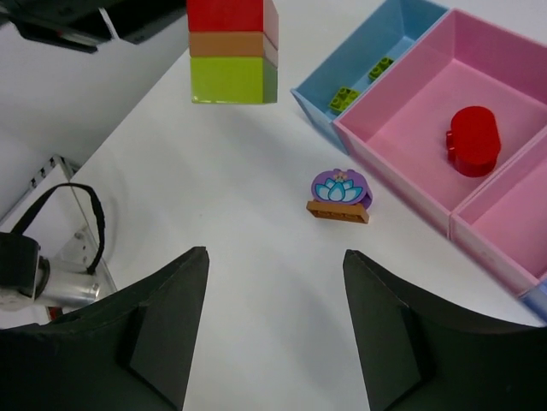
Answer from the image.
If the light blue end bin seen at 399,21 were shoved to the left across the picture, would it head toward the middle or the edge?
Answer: the middle
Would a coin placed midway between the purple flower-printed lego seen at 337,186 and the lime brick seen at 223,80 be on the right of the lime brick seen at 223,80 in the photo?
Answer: yes
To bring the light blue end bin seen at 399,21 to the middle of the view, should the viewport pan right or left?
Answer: right
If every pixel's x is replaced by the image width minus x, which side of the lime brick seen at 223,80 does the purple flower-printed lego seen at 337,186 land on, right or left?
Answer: left
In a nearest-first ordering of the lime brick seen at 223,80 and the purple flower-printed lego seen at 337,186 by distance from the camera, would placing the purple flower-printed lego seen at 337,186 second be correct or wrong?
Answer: correct
